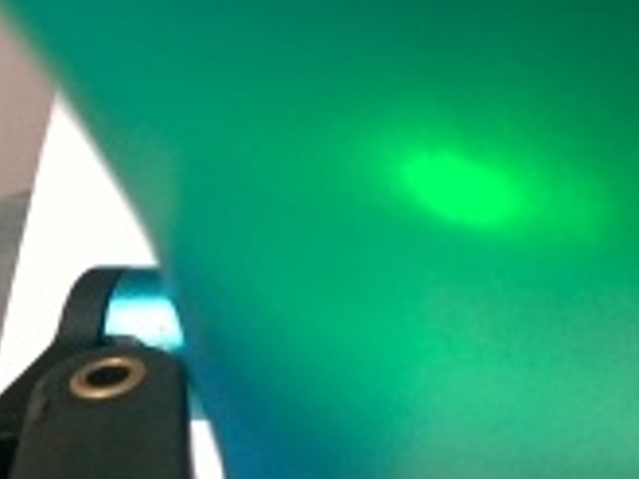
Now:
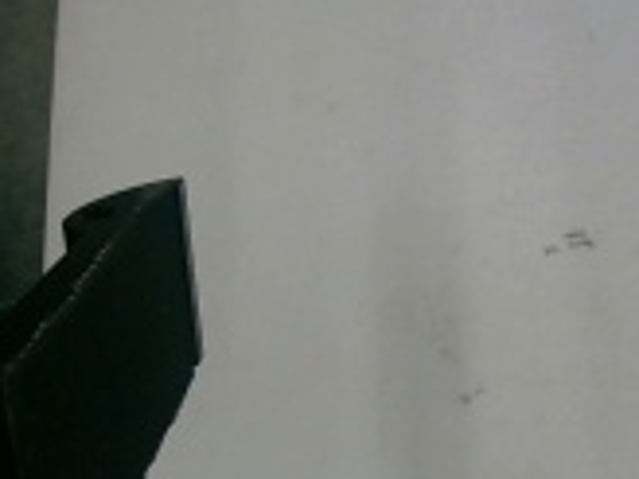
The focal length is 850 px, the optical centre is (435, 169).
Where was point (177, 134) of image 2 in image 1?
hidden
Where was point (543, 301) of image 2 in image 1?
out of view
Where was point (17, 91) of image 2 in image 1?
out of view
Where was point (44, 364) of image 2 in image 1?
on the gripper
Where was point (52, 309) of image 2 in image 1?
on the gripper
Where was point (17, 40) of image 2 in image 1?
out of view
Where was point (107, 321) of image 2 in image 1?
on the gripper
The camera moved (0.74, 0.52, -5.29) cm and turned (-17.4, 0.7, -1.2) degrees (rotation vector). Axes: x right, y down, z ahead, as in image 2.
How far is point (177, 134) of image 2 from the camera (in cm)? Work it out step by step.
Match in image 1: hidden, so can't triangulate
Depth ~ 27.4 cm
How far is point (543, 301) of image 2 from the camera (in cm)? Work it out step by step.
Match in image 1: out of view, so can't triangulate
Depth ~ 26.0 cm
